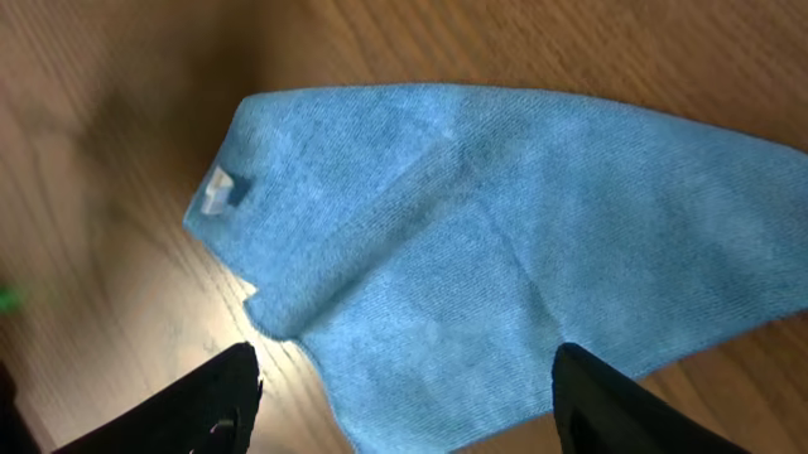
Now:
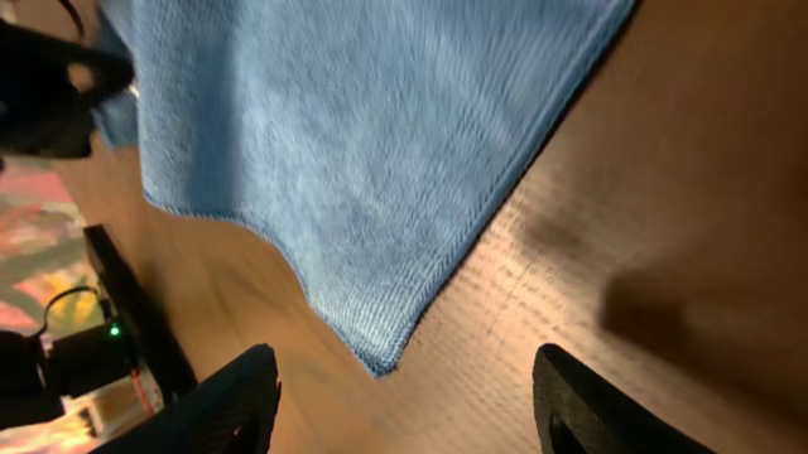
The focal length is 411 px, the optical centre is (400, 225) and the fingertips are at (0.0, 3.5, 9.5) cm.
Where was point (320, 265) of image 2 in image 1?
[367, 402]
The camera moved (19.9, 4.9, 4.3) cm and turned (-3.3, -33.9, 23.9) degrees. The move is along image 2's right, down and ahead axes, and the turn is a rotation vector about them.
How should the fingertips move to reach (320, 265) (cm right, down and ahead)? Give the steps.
Same point in image 1: (367, 402)
Lens distortion: small
Corrected for the turn = (367, 402) rotated by (3.3, 33.9, -23.9) degrees = (711, 348)
Disparity in x = 711 - 320 = 391 px
Pixels from centre = 711 - 400 = 311 px
Depth = (focal length * move right - pixels from centre * move ahead) / disparity = (411 * 19.9 - 311 * 4.3) / 391 = (8178.9 - 1337.3) / 391 = 6841.6 / 391 = 17.5 cm
Right of the camera = (x - centre x) * depth / focal length = (320 - 400) * 17.5 / 411 = -3.4 cm
Down from the camera = (y - centre y) * depth / focal length = (265 - 225) * 17.5 / 411 = 1.7 cm
Offset = (right, down, depth) - fingertips = (-3.4, 1.7, 17.5) - (0.0, 3.5, 9.5) = (-3.4, -1.8, 8.0) cm
Between the fingers? no
